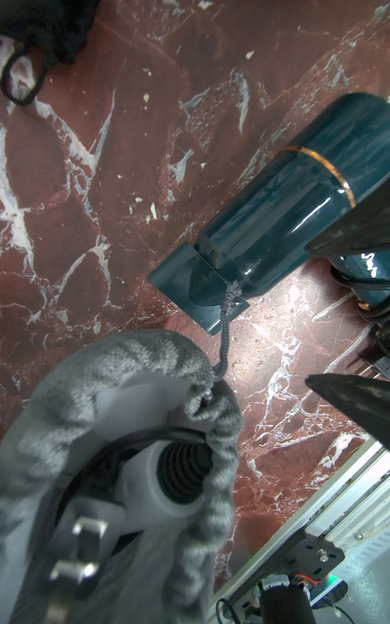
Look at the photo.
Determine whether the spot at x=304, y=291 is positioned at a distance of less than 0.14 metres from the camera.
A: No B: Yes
A: No
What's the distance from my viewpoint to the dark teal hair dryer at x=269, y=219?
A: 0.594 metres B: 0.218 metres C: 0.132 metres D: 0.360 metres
C: 0.132 metres
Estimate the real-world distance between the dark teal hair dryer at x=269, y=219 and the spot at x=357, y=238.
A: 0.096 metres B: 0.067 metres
B: 0.067 metres
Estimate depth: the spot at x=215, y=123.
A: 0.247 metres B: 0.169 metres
B: 0.169 metres
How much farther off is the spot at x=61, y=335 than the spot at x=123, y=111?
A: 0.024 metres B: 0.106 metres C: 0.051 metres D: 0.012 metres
C: 0.051 metres
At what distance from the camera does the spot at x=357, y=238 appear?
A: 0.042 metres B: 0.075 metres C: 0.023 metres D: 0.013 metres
B: 0.075 metres
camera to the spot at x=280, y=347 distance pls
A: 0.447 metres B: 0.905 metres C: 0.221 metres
C: 0.221 metres
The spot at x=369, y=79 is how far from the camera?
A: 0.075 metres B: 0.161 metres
B: 0.161 metres
